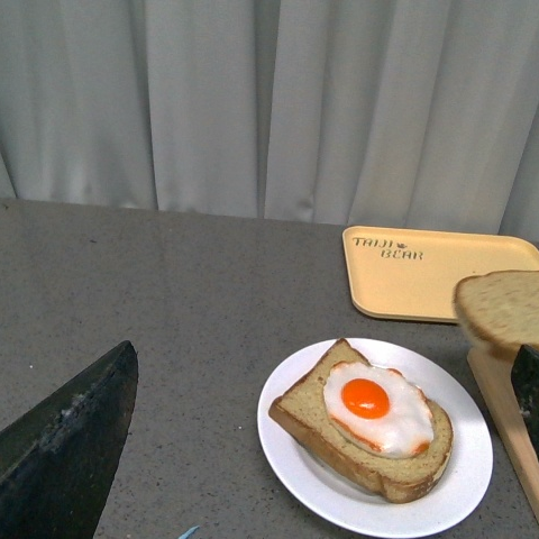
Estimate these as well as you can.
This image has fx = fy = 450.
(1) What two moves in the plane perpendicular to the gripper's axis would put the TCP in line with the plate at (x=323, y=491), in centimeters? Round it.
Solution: To line the gripper up with the plate at (x=323, y=491) in its own frame, it should move 2cm to the right and 24cm down.
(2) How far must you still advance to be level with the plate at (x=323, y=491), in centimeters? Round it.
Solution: The fingertips would come level with the plate at (x=323, y=491) after a forward move of 13cm.
